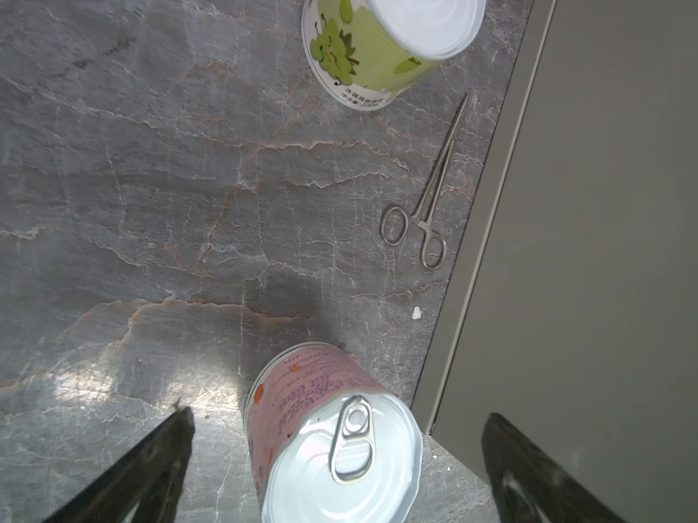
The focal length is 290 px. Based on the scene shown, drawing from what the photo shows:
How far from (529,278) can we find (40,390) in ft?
0.836

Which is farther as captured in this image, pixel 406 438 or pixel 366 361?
pixel 366 361

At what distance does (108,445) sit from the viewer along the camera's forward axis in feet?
0.441

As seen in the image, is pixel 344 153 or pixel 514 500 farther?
pixel 344 153

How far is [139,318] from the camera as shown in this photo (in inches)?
5.39

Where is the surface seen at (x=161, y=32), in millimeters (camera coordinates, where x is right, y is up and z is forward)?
(-90, 103, 134)

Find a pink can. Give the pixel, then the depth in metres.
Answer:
[297, 389], 0.132 metres

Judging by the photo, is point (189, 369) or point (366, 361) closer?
point (189, 369)

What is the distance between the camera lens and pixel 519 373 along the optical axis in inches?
6.69

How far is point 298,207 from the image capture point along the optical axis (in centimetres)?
17.0

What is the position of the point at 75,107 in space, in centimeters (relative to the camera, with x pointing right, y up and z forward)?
(-12.0, 6.3, 12.1)

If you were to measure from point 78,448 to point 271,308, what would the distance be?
0.339ft

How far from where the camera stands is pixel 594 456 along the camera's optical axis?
0.447 ft

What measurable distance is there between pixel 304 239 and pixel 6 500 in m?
0.170

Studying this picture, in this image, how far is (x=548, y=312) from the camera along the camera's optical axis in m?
0.169

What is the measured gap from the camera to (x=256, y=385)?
0.160 m

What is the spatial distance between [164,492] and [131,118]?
142 mm

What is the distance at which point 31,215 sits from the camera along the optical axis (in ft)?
0.384
